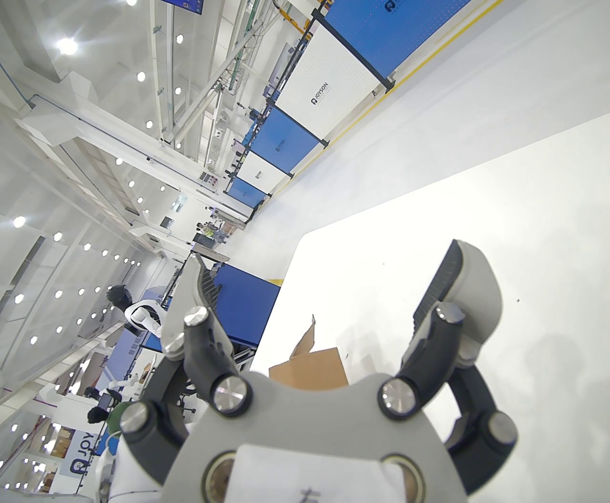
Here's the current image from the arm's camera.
Q1. So how far away from us is the white partition panel at [329, 91] in this picture, in centimeters? A rough figure will do.
A1. 314cm

Q2. How far back from the lens is the blue partition panel at [282, 145], in centimeters? A rough figure will do.
A2. 430cm

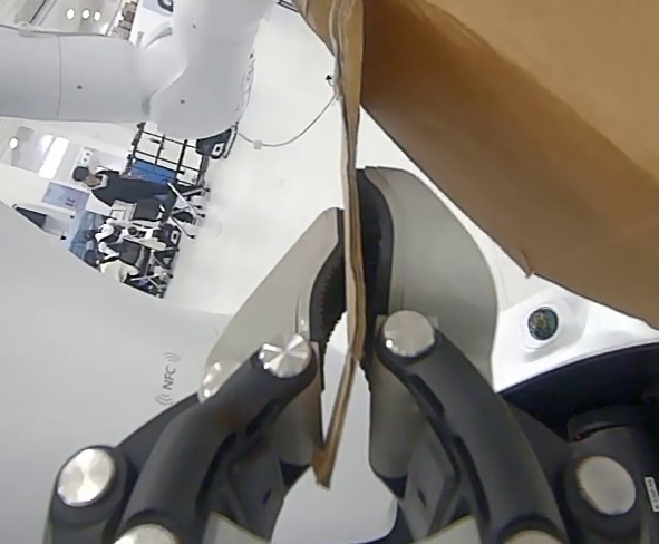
Q3. So how far away from us is the carton at [608, 10] in this picture, in centimeters? A rough figure will do.
A3. 9cm

Q4. How far back from the lens is the surface at [481, 380], in centimeters? A rough figure will do.
A4. 8cm

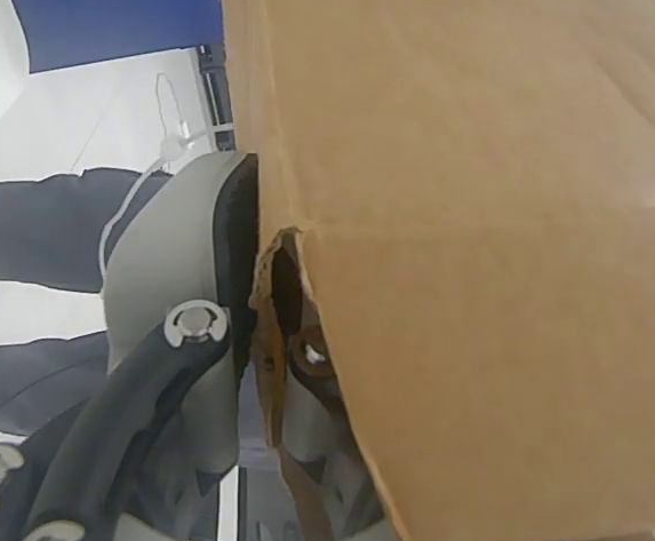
Q5. So how far away from us is the carton at [524, 244] in this picture, in centimeters? A rough figure will do.
A5. 8cm

Q6. How far back from the lens is the surface at [185, 316], in centimeters? A rough figure will do.
A6. 9cm

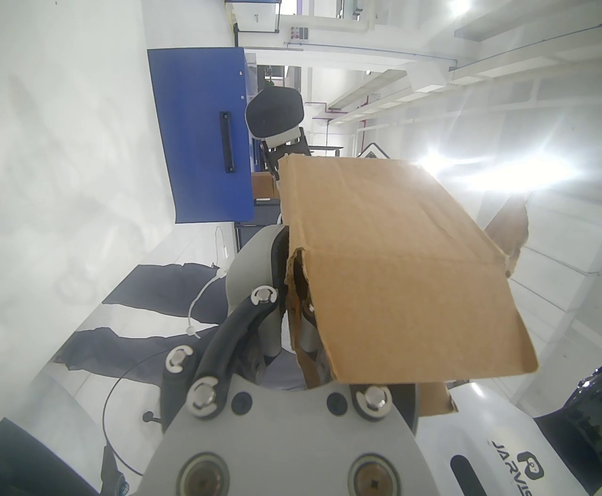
Q7. So how far away from us is the carton at [400, 263] in this picture, in centimeters? A rough figure will do.
A7. 8cm

Q8. How far back from the lens is the surface at [106, 148], in centimeters? A rough figure will do.
A8. 30cm

